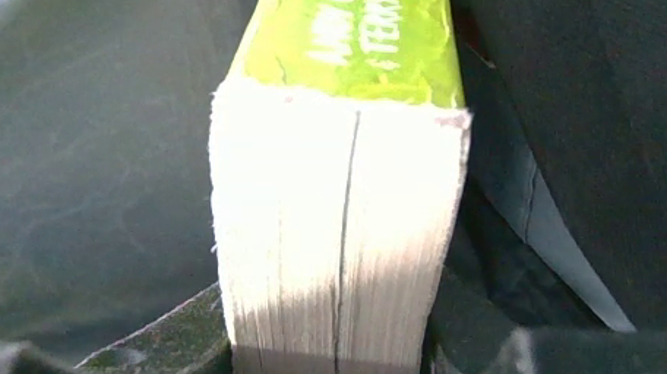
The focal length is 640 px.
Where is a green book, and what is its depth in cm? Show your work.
Location: (341, 119)
Endpoints: (209, 159), (465, 159)
Apparent size = 465 - 209 = 256 px
Real size ≈ 2.5 cm
Depth = focal length · real size / apparent size = 640 · 2.5 / 256 = 6.2 cm
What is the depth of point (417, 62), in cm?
6.8
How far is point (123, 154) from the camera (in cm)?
19.4
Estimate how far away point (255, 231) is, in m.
0.07
